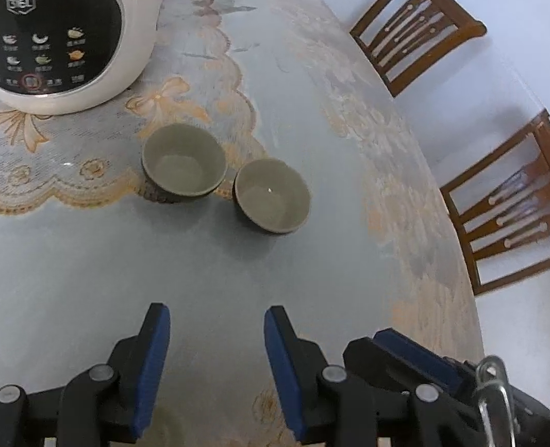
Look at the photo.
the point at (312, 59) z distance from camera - 15 inches
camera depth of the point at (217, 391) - 7 inches
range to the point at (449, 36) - 30 inches
